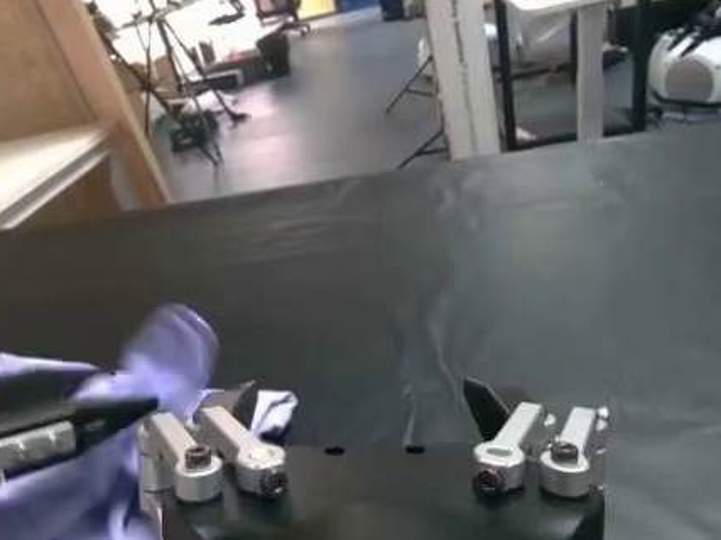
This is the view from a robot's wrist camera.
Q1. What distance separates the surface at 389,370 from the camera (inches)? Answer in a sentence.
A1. Along the camera's viewing axis, the surface at 389,370 is 15.2 in out.

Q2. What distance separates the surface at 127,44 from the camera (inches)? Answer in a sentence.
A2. Along the camera's viewing axis, the surface at 127,44 is 162.6 in out.

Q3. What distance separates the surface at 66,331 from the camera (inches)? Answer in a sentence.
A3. Along the camera's viewing axis, the surface at 66,331 is 20.7 in out.

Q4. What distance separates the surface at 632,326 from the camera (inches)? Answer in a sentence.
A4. Along the camera's viewing axis, the surface at 632,326 is 14.6 in out.

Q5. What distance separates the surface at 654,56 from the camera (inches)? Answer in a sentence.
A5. Along the camera's viewing axis, the surface at 654,56 is 99.7 in out.

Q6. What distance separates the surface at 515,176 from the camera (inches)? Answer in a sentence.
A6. Along the camera's viewing axis, the surface at 515,176 is 22.9 in out.

